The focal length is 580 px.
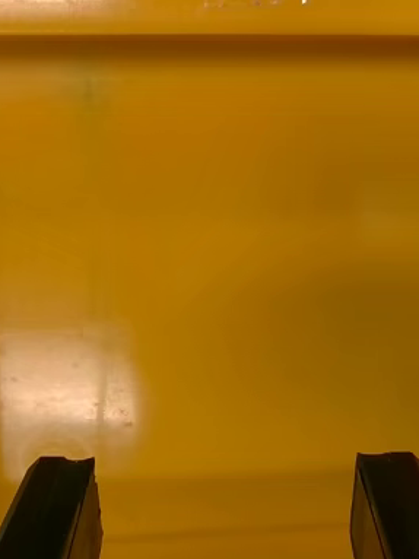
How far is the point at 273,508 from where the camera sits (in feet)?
1.099

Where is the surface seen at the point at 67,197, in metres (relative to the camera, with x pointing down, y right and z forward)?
(-0.036, -0.062, 0.251)

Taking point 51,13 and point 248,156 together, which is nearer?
point 51,13

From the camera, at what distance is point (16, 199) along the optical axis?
0.251 metres

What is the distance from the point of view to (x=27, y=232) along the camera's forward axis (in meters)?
0.258

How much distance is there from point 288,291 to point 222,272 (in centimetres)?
3.3

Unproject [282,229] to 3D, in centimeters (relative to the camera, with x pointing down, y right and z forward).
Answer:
(-2.3, 3.4, 26.2)

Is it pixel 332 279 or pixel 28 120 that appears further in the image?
pixel 332 279

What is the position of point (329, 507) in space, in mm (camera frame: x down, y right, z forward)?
(127, 68, 337)

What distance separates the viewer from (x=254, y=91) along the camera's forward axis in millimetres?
233

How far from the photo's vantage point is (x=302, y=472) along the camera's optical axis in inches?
12.80

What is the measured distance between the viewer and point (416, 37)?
17.3 cm

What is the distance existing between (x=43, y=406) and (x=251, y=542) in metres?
0.140

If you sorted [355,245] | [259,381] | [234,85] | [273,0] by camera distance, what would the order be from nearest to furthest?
[273,0]
[234,85]
[355,245]
[259,381]

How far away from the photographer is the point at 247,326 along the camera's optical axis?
0.283 metres

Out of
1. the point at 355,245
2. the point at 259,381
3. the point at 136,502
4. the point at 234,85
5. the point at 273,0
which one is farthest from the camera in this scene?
the point at 136,502

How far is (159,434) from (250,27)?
215mm

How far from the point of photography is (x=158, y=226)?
259 mm

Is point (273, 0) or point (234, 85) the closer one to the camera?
point (273, 0)

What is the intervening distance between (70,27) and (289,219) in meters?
0.132

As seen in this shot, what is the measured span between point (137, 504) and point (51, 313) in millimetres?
123

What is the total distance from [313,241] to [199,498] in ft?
0.523

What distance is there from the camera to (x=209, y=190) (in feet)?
0.827
